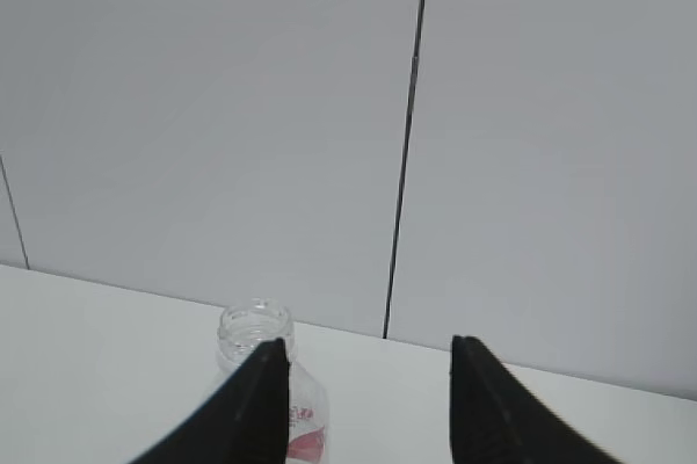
Does the bottle appear on the left or right relative to the tool tip?
=> left
Along the gripper's forward direction, how far do the fingertips have left to the bottle? Give it in cm.
=> 9.5
